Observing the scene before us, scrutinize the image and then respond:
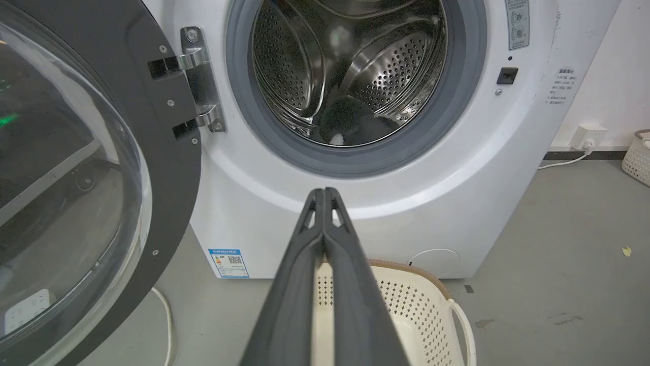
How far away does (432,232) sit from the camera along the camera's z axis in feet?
1.574

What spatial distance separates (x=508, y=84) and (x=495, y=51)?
52mm

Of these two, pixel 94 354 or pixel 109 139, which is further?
pixel 94 354

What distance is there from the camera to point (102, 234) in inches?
10.88

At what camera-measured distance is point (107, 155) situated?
25.6 cm

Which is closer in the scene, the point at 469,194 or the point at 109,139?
the point at 109,139

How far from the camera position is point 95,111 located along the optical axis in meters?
0.234

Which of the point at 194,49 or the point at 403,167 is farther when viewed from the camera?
the point at 403,167

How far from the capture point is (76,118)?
0.225m

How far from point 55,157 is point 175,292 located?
1.619ft

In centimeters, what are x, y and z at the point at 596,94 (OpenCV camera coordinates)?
(99.3, -30.0, 83.7)

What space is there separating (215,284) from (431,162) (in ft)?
1.879

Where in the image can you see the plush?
(350,119)

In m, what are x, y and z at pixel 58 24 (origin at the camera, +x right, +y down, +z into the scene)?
(-0.218, -0.126, 0.189)

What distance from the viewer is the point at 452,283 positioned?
600 mm

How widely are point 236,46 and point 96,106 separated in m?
0.170

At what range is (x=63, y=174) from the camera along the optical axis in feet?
0.787

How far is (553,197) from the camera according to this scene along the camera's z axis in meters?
0.820
